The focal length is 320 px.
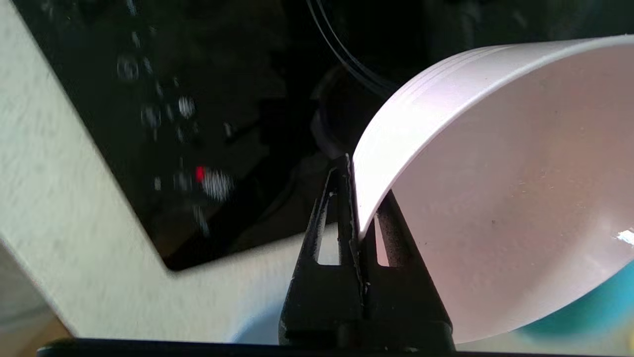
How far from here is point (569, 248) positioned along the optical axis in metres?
0.164

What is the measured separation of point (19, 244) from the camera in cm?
23.2

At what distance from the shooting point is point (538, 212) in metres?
0.169

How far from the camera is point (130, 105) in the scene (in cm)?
20.5

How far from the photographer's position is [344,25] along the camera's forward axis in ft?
0.667

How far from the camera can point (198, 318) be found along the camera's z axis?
0.266 m

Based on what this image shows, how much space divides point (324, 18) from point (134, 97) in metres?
0.130

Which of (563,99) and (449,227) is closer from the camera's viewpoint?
(563,99)

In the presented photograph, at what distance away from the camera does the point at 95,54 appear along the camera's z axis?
7.60 inches

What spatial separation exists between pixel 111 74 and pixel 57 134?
55 millimetres

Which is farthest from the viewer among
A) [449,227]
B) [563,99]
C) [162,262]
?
[162,262]

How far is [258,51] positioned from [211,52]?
0.029 metres

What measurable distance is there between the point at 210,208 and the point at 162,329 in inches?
4.72

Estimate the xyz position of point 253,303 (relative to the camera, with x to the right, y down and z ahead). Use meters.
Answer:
(-0.053, 0.101, 0.267)

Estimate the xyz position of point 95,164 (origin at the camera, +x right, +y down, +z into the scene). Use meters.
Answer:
(-0.149, -0.012, 0.215)

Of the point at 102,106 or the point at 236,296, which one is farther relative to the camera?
the point at 236,296

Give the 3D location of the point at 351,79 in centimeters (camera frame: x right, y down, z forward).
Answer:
(2.3, -6.8, 21.4)

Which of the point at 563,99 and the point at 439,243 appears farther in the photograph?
the point at 439,243

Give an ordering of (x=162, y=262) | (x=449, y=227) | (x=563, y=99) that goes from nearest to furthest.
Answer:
(x=563, y=99) < (x=449, y=227) < (x=162, y=262)

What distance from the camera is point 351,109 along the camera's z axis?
0.221 m

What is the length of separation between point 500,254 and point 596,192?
5.4cm

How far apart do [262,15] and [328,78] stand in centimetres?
5.5

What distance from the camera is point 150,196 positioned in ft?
0.744
